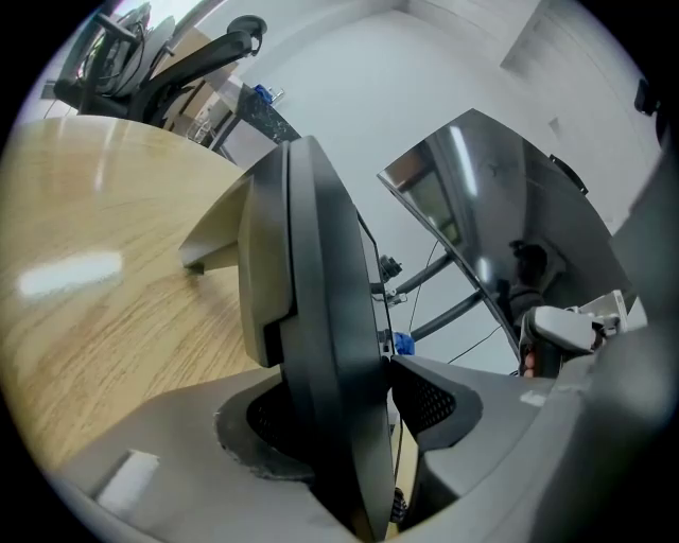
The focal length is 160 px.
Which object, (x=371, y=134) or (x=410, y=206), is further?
(x=371, y=134)

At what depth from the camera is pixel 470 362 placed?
661 mm

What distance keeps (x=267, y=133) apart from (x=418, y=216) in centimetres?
88.8

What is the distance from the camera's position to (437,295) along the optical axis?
774 mm

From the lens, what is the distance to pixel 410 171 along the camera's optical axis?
1.882 feet

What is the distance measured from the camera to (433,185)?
0.527 m

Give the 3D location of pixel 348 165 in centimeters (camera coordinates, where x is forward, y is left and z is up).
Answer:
(84.4, -4.2, 63.0)

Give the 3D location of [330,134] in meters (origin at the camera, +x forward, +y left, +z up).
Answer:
(0.812, 0.068, 0.862)

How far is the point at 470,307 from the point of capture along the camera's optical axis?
0.506m

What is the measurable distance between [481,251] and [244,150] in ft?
5.032

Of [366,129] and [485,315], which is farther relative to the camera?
[366,129]

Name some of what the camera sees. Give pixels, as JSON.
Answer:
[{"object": "phone", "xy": [317, 317]}]

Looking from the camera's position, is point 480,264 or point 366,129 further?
point 366,129

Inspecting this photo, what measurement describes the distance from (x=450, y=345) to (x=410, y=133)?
1220 mm

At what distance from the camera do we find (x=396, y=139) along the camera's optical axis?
0.744m

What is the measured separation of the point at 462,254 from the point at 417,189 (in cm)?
30.2

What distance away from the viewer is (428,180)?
538 millimetres

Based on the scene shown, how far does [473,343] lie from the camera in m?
0.665
